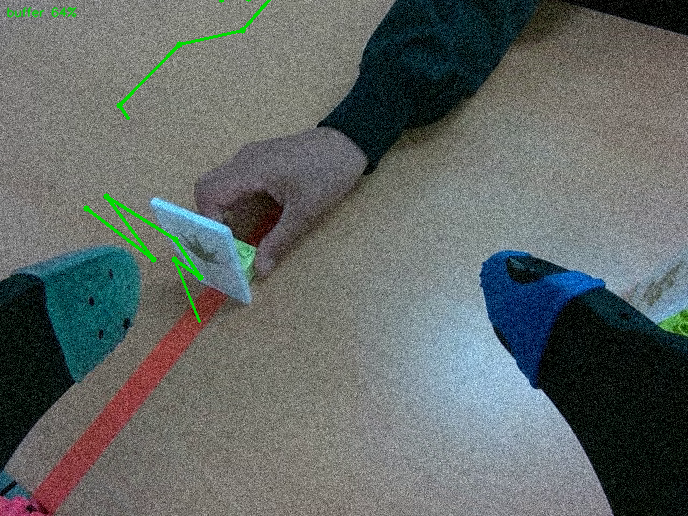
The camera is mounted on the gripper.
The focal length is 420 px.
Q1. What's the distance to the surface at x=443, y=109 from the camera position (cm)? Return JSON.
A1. {"result_cm": 38.3}

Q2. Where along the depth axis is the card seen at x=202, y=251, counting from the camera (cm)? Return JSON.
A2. {"result_cm": 28.2}

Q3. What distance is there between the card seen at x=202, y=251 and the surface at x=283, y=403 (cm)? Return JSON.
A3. {"result_cm": 12.0}

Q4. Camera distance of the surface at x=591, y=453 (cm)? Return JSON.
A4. {"result_cm": 7.9}

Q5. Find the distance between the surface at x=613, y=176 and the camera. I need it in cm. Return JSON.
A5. {"result_cm": 38.7}

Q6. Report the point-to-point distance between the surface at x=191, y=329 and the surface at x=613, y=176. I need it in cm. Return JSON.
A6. {"result_cm": 39.4}

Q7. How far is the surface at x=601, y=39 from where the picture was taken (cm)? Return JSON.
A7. {"result_cm": 48.6}

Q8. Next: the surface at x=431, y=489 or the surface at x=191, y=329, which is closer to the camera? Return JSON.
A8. {"result": "surface at x=431, y=489"}

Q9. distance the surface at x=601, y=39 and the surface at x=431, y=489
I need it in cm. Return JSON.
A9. {"result_cm": 51.9}

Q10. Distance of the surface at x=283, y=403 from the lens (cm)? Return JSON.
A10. {"result_cm": 29.4}

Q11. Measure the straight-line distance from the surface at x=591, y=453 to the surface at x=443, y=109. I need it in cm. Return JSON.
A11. {"result_cm": 35.1}

